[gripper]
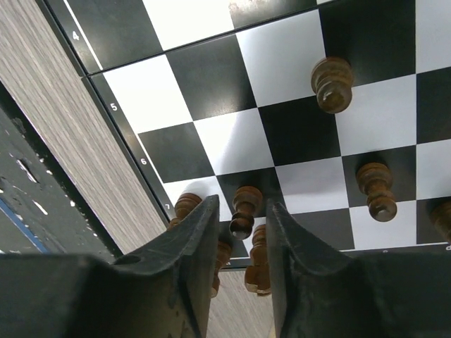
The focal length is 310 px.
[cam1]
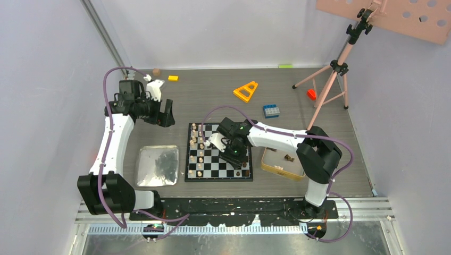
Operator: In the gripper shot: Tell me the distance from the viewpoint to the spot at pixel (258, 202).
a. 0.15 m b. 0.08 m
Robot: a
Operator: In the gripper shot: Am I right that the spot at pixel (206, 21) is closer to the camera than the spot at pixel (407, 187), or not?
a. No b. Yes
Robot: b
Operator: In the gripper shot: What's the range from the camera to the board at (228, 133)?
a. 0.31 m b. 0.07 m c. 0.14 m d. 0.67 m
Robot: c
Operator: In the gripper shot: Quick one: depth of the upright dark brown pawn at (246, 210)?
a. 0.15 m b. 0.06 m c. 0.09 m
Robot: a
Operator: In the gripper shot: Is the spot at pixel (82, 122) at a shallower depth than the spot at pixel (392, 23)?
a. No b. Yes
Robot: a
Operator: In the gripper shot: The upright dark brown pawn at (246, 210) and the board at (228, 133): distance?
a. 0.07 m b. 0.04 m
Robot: b
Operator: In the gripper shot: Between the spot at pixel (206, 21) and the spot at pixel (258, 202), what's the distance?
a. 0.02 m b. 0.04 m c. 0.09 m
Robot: c
